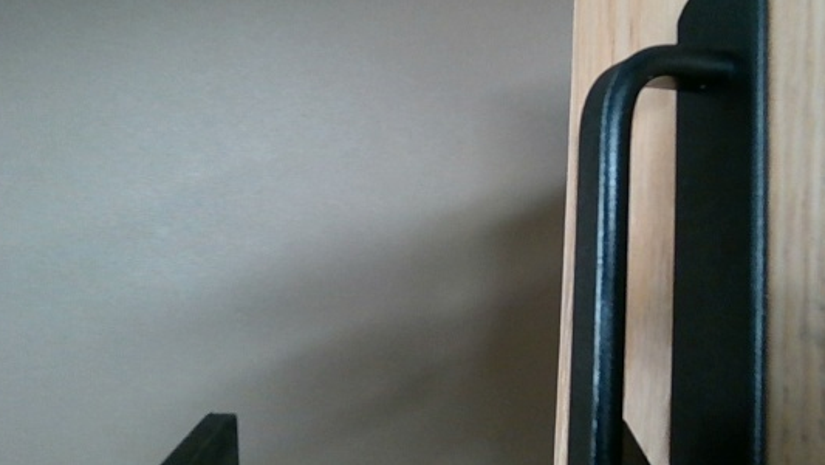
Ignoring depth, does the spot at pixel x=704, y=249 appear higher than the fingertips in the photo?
Yes.

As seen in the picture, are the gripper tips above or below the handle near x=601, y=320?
In the picture, the gripper tips are below the handle near x=601, y=320.

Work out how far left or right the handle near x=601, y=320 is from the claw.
42mm right or so.

